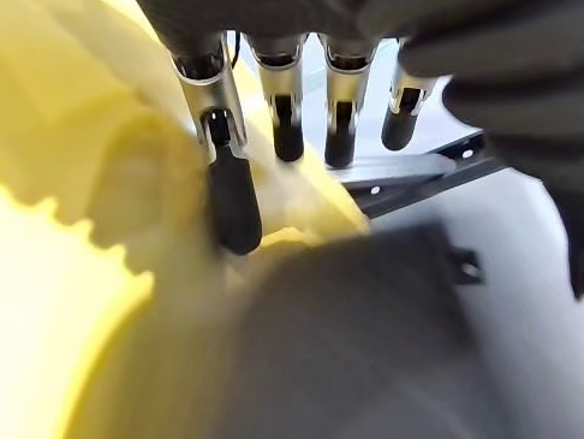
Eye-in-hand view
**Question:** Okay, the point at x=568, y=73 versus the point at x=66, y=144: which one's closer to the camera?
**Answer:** the point at x=568, y=73

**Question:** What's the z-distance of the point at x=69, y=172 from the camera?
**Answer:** 15.3 cm

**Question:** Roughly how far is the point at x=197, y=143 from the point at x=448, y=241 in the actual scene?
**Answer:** 16.5 cm

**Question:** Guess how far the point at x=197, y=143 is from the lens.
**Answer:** 18.0 cm

